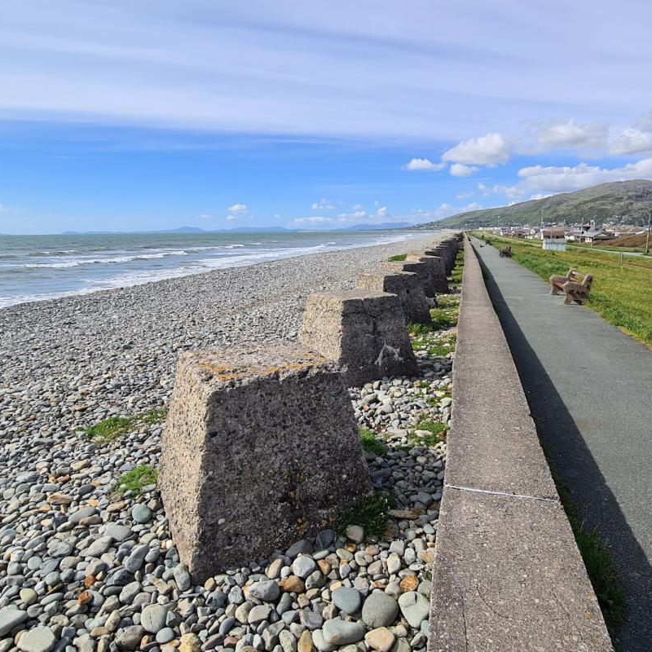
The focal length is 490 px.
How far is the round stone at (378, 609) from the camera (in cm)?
270.7
